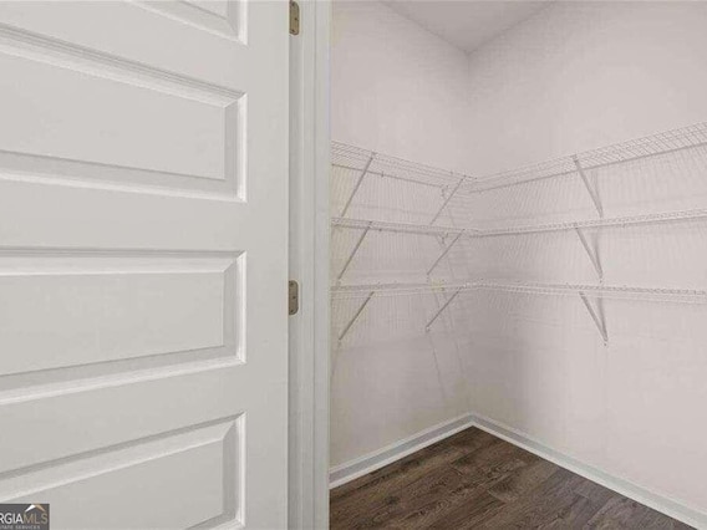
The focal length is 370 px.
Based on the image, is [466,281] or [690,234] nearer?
[690,234]

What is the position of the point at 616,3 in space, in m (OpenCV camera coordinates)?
(1.31, -1.31, 1.81)

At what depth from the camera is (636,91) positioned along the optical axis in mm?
1735

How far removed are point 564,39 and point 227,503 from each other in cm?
259

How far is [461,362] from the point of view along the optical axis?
248 centimetres

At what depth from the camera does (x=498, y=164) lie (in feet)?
7.74

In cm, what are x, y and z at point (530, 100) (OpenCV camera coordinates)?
(106, -98, 217)

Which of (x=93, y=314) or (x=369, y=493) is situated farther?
(x=369, y=493)

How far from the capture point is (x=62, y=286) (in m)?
0.73

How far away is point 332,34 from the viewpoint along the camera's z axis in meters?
1.90

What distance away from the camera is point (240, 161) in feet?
2.98

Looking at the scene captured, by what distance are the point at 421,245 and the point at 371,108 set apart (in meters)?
0.83

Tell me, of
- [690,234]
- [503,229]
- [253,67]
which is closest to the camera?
[253,67]

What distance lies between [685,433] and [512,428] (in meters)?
0.86

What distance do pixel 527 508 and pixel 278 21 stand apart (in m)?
2.09

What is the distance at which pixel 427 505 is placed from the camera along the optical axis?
1693 millimetres

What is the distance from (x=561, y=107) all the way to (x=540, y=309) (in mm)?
1134

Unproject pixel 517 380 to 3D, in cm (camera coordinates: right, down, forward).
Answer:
(100, 70, 224)

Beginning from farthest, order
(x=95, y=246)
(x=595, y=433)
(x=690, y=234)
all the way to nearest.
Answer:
(x=595, y=433)
(x=690, y=234)
(x=95, y=246)

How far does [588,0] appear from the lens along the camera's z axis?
1917 millimetres

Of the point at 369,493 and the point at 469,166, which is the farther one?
the point at 469,166

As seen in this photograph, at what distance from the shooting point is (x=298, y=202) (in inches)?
39.6

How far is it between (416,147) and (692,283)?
1513mm
